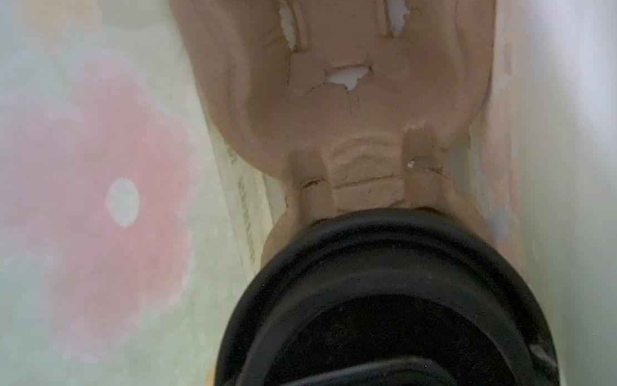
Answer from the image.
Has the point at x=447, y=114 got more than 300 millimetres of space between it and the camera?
No.
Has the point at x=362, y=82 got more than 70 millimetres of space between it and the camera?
Yes.
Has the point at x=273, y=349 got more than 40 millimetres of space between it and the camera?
Yes.
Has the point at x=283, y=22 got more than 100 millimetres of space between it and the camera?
Yes.
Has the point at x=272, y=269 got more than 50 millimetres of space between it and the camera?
Yes.
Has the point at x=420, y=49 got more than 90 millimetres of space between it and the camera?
Yes.
